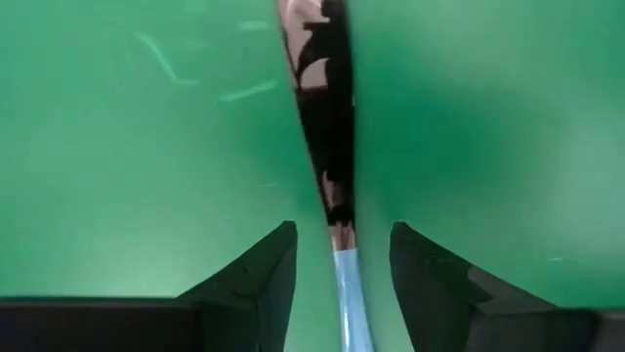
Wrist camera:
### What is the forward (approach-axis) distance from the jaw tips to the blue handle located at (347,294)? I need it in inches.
~0.3in

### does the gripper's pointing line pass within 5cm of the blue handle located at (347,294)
yes

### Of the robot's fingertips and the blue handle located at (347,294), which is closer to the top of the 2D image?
the robot's fingertips

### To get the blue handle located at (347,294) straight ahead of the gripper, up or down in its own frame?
down

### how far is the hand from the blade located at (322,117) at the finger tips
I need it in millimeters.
~39mm

